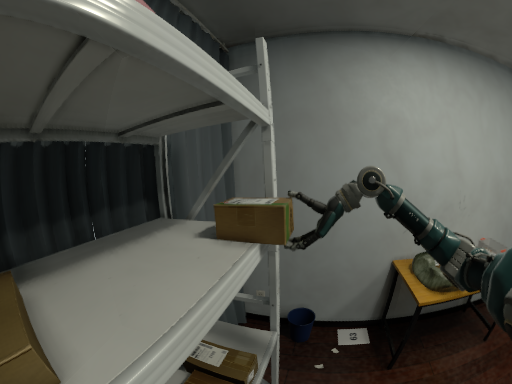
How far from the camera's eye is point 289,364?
3.770ft

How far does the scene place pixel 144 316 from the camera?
19.6 cm

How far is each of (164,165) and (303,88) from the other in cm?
118.0

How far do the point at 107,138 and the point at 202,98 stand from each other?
384mm

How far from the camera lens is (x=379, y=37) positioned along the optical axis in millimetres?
1079

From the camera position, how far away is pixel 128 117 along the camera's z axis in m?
0.419

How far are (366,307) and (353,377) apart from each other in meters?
0.678

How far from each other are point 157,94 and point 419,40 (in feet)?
6.872

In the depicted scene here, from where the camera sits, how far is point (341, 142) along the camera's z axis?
1.341 m

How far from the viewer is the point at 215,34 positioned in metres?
1.269

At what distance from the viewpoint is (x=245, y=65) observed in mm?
1482

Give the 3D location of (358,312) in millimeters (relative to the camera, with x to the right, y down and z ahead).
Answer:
(953, 1120, 1433)

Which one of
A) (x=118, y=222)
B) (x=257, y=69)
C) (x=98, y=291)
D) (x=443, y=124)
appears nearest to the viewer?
(x=98, y=291)

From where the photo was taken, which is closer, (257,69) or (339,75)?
(257,69)

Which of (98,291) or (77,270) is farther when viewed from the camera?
(77,270)

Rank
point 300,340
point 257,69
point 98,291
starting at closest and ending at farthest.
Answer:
1. point 98,291
2. point 257,69
3. point 300,340

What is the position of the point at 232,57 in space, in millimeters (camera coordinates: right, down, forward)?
(-214, -1222, 1507)

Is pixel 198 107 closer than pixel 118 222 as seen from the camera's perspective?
Yes

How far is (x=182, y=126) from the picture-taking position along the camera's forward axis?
61.7cm

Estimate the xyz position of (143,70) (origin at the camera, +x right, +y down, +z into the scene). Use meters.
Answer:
(-0.168, -0.182, 0.224)

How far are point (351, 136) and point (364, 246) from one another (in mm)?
860

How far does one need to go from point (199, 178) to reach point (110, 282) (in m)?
0.906

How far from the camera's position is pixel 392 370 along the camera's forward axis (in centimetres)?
81.1
